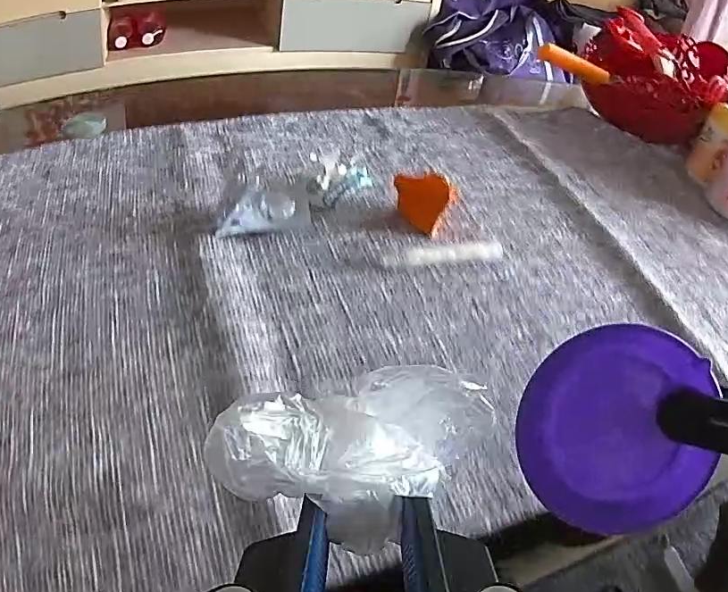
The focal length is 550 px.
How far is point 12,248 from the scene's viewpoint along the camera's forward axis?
1.042ft

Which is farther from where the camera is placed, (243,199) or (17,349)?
(243,199)

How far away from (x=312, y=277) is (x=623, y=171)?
37.7cm

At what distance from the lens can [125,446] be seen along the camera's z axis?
9.09 inches

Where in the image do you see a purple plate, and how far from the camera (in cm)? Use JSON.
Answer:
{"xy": [604, 430], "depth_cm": 17.5}

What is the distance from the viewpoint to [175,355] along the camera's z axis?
0.273 metres

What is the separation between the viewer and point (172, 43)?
4.751 feet

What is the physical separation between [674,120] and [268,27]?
1.315m

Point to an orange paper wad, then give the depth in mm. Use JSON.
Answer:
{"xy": [425, 203], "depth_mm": 370}

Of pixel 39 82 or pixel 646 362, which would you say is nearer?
pixel 646 362

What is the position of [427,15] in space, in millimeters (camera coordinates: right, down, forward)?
(191, -874, 1546)

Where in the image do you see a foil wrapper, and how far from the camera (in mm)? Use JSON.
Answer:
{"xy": [264, 212], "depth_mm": 349}

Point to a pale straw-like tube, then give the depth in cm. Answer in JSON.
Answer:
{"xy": [443, 254], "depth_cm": 36.5}

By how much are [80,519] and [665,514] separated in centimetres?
23.4

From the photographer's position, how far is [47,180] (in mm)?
377

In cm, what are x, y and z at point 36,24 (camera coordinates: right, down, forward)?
(-88.0, -76.6, 117.4)

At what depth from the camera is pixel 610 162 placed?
1.742 ft

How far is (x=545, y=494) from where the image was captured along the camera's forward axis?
17.8 centimetres

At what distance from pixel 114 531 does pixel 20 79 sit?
1.538m

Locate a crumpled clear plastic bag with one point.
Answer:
[345,444]

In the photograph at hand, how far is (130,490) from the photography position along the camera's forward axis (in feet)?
0.702

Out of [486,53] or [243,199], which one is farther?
[486,53]
